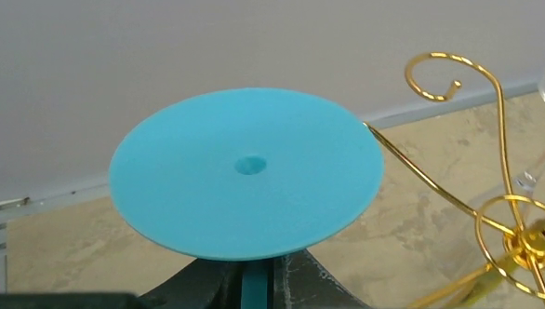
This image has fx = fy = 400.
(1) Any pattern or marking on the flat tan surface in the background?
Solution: Yes, it has a mottled look with uneven lighter and darker patches.
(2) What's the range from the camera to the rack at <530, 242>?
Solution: The rack at <530, 242> sits about 18.9 centimetres away.
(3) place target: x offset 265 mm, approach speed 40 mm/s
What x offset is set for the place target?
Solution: The place target's x offset is 265 mm.
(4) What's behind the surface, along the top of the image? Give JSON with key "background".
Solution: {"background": "plain grey wall"}
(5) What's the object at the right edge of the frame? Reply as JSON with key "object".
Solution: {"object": "shiny gold wire rack or stand with curled ends"}
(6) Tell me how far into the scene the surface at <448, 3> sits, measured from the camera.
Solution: I'd say 56.7 centimetres.
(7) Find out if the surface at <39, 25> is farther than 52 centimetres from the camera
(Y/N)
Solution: N
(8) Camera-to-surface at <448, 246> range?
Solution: It's roughly 55.1 centimetres from the lens.
